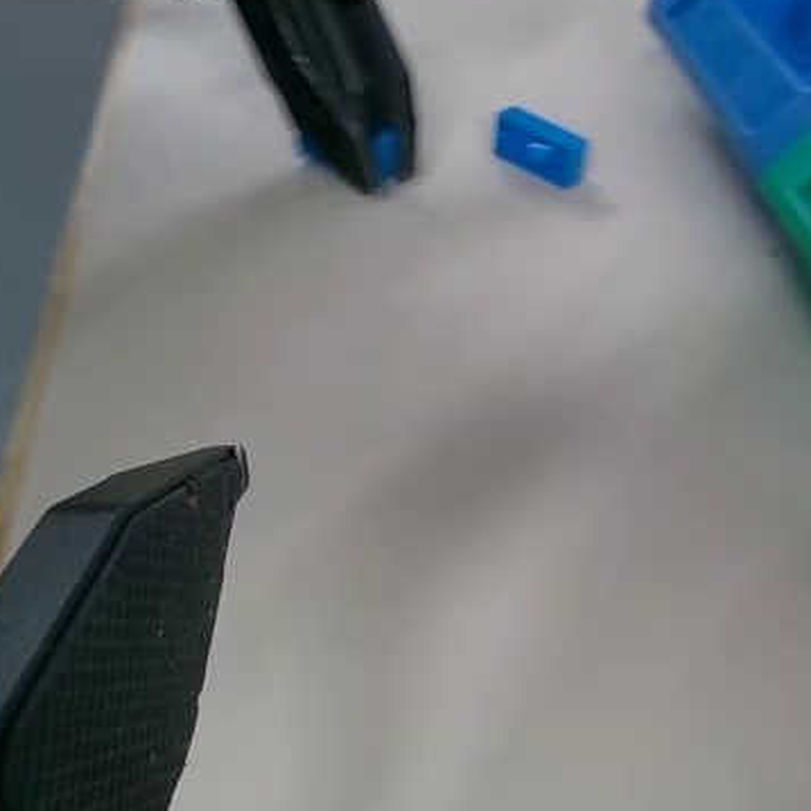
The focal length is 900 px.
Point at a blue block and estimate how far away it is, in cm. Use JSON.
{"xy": [534, 143], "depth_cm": 27.9}
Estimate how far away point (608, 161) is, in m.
0.299
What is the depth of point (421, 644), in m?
0.168
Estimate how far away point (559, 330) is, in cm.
23.5
